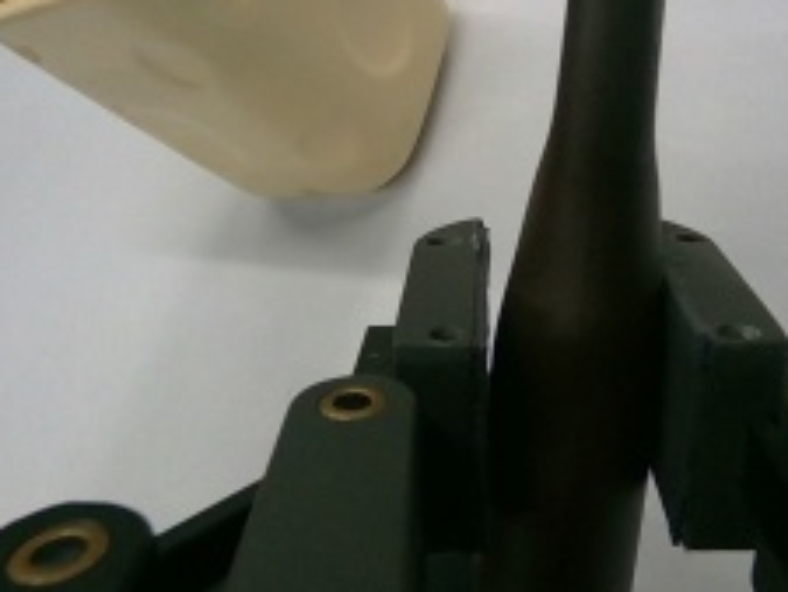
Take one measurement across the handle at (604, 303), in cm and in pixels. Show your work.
True size ≈ 1.8 cm
Endpoints: (506, 295), (663, 309)
Size in the image = sqrt((663 - 506)^2 + (309 - 295)^2) = 158 px
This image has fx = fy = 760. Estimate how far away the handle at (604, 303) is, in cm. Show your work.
Depth = focal length * true size / size in the image = 760 * 1.8 / 158 = 8.7 cm
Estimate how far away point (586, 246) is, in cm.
8.6
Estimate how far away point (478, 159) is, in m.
0.245
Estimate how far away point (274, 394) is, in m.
0.251
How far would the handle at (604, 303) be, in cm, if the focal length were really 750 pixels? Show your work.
Depth = focal length * true size / size in the image = 750 * 1.8 / 158 = 8.5 cm
